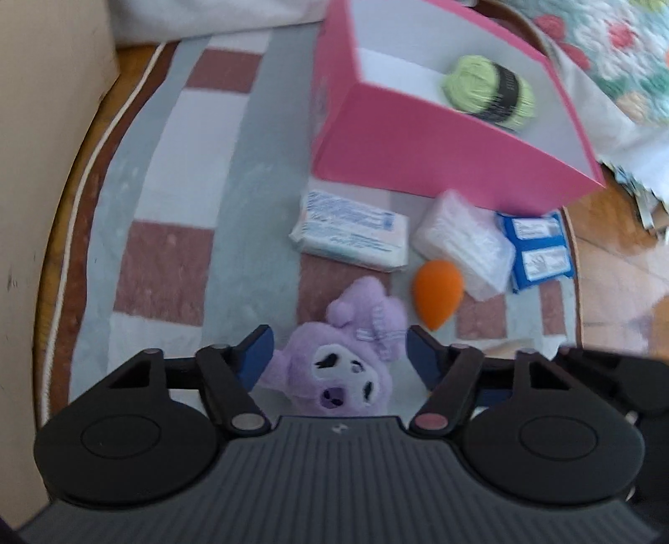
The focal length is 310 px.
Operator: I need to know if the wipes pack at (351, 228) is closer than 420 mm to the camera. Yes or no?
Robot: yes
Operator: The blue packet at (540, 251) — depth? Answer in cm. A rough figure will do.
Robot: 29 cm
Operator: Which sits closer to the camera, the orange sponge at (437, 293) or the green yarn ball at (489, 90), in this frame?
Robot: the orange sponge
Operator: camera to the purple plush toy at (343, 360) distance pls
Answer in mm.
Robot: 157 mm
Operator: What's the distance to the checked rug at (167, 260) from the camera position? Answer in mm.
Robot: 192 mm
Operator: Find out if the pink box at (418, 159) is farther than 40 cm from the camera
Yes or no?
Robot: no
